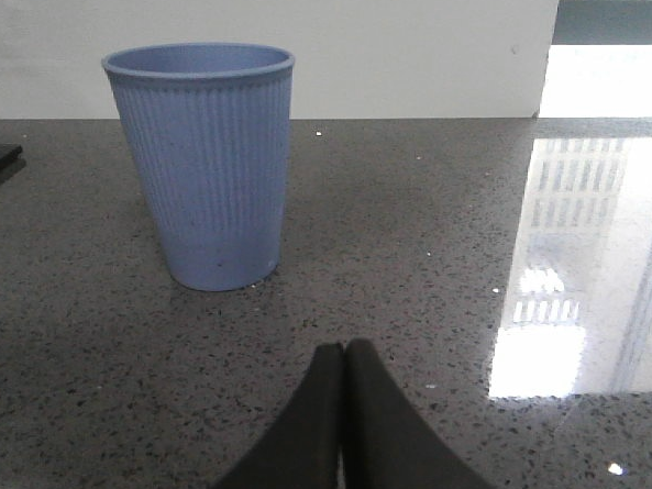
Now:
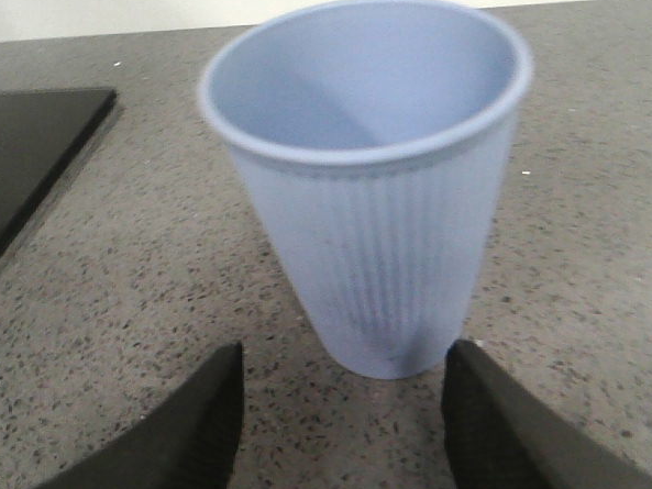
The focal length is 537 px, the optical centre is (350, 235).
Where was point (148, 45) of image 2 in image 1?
[53, 126]
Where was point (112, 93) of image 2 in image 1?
[19, 148]
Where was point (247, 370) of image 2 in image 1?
[111, 292]
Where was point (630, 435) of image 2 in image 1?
[374, 307]
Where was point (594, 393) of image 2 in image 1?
[356, 291]
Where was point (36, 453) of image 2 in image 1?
out of view
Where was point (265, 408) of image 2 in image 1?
[123, 309]
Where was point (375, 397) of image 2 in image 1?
[207, 299]
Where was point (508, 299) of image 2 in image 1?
[311, 253]
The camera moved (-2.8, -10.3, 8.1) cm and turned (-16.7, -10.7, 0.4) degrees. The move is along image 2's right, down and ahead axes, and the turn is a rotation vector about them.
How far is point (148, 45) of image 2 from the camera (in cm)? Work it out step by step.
Match in image 1: (53, 126)
Lens distortion: small
With the camera's turn undone = (53, 126) rotated by (16.7, 10.7, -0.4) degrees = (149, -33)
Disparity in y = -33 - 45 = -78 px
Pixels from centre = -33 - 235 = -268 px
Depth = (focal length * move down - pixels from centre * move ahead) / disparity = (537 * (-10.3) - (-268) * 8.1) / (-78) = (-5531.1 - (-2170.8)) / (-78) = -3360.3 / (-78) = 43.1 cm
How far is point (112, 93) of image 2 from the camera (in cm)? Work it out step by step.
Match in image 1: (19, 148)
Lens distortion: small
With the camera's turn undone = (19, 148) rotated by (16.7, 10.7, -0.4) degrees = (121, -7)
Disparity in y = -7 - 93 = -100 px
Pixels from centre = -7 - 235 = -242 px
Depth = (focal length * move down - pixels from centre * move ahead) / disparity = (537 * (-10.3) - (-242) * 8.1) / (-100) = (-5531.1 - (-1960.2)) / (-100) = -3570.9 / (-100) = 35.7 cm
